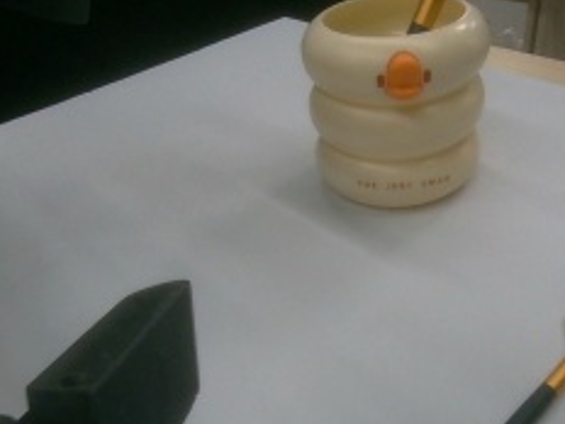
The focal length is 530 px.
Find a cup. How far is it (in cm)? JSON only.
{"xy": [395, 98], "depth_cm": 26.5}
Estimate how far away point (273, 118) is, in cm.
42.6
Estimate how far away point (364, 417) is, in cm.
21.5
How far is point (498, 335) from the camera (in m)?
0.241
